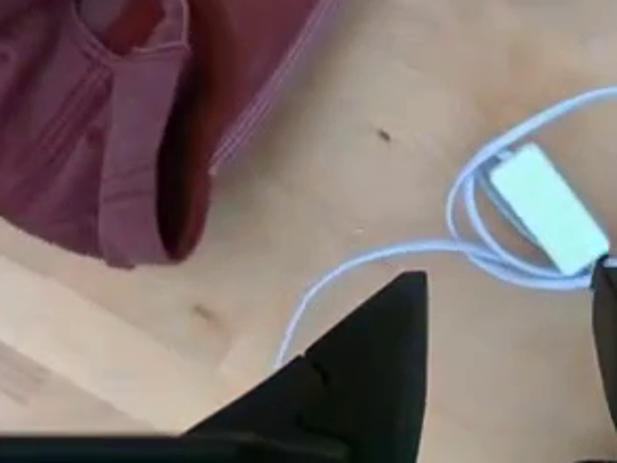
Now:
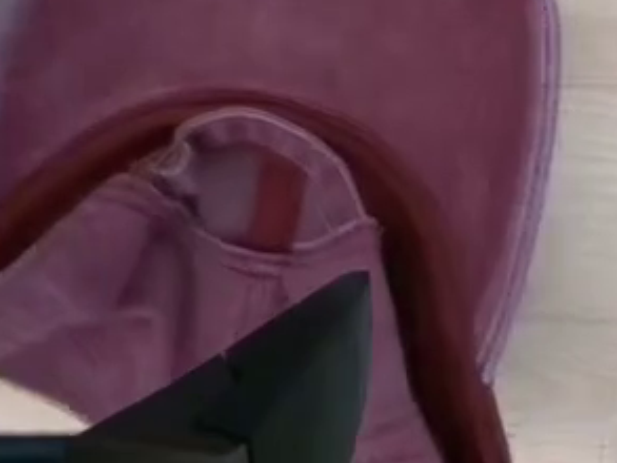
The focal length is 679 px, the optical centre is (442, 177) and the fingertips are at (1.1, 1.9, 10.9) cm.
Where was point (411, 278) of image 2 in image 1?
[198, 96]
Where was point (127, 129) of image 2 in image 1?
out of view
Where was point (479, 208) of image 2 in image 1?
[260, 69]
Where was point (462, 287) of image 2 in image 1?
[225, 111]
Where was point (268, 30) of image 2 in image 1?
out of view
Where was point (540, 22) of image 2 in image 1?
out of view
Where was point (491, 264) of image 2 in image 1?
[248, 102]
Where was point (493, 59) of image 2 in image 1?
out of view
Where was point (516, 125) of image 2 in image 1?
[300, 20]
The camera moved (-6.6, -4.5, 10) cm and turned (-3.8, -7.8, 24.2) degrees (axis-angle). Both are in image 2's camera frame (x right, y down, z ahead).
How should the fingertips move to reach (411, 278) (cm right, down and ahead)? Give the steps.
Match in image 1: (198, 96)
Lens distortion: small
Without the rotation = (198, 96) rotated by (3.8, 7.8, -24.2) degrees = (274, 140)
Shift in y = 140 - 278 = -138 px
Pixels from centre = 140 - 177 = -37 px
Depth = (focal length × move down - pixels from centre × move ahead) / shift = (679 × (-4.5) - (-37) × 10) / (-138) = (-3055.5 - (-370)) / (-138) = -2685.5 / (-138) = 19.5 cm
Right of the camera = (x - centre x) × depth / focal length = (411 - 442) × 19.5 / 679 = -0.9 cm
Down from the camera = (y - centre y) × depth / focal length = (278 - 177) × 19.5 / 679 = 2.9 cm
From the fingertips = (right, down, depth) - fingertips = (-0.9, 2.9, 19.5) - (1.1, 1.9, 10.9) = (-2.0, 1.0, 8.6) cm
If I closed now, would that point be between the fingertips? no
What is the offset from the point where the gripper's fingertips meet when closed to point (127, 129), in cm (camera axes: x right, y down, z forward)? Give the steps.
Match in image 1: out of view, so can't triangulate
Depth by eye ≈ 19.3 cm
Right of the camera = (x - centre x) × depth / focal length = (127 - 442) × 19.3 / 679 = -9.0 cm
Down from the camera = (y - centre y) × depth / focal length = (129 - 177) × 19.3 / 679 = -1.4 cm
From the fingertips = (right, down, depth) - fingertips = (-9.0, -1.4, 19.3) - (1.1, 1.9, 10.9) = (-10.1, -3.3, 8.4) cm
If I closed now, would that point be between the fingertips? no
